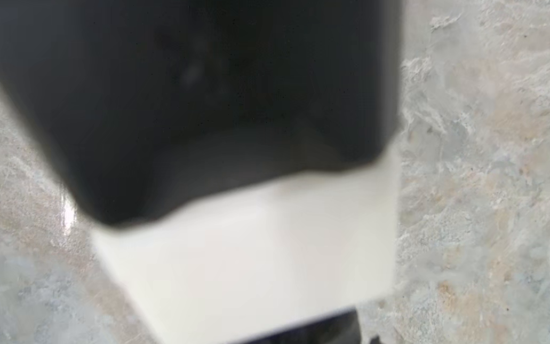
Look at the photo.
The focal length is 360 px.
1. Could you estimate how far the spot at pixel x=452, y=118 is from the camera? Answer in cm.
Approximately 28.9 centimetres.
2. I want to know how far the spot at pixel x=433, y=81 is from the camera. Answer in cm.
Its depth is about 28.1 centimetres.
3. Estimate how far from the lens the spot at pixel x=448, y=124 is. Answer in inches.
Approximately 11.4 inches.
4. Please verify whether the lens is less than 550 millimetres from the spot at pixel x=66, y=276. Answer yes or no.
yes
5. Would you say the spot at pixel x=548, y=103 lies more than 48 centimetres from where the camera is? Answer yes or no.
no
